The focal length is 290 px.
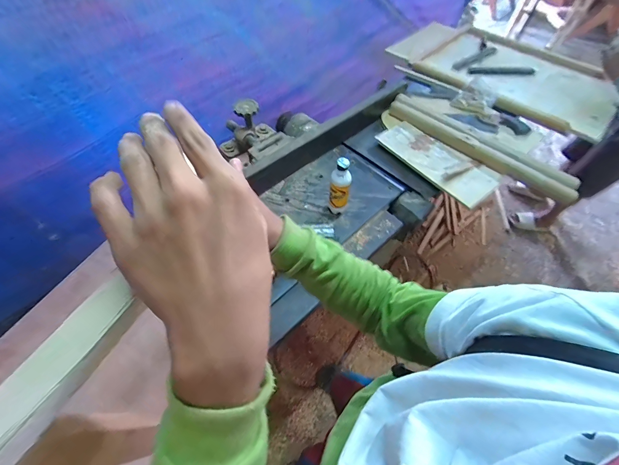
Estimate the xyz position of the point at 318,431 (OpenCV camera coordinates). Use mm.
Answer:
(38, 888, 1275)

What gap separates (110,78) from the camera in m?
0.720

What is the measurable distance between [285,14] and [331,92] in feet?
1.377

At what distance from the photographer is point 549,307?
0.218m

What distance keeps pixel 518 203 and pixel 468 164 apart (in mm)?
1239

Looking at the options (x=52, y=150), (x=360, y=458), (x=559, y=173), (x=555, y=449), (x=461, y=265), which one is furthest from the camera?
(x=461, y=265)

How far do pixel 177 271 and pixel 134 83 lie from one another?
32.85 inches

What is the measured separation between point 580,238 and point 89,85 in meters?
2.572

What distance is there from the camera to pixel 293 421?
1.259m

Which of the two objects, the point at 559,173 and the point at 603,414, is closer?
the point at 603,414

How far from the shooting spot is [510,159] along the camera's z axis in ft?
3.018

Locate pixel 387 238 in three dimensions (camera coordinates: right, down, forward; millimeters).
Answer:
(235, 17, 858)

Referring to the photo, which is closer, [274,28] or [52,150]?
[52,150]

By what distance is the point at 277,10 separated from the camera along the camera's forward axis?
1.016 meters

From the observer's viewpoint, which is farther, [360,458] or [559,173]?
[559,173]

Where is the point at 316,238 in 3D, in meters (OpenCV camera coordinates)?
(0.010, 0.008, 0.389)

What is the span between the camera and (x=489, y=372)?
0.216m

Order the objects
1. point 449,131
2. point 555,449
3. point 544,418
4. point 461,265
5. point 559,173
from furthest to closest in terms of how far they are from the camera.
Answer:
point 461,265 > point 449,131 > point 559,173 > point 544,418 > point 555,449

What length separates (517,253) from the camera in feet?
5.692

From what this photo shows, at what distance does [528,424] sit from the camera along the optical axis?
0.564 feet

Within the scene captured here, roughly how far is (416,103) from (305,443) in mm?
1489

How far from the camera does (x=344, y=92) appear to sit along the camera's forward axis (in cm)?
142.9

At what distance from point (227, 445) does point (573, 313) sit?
0.826 ft
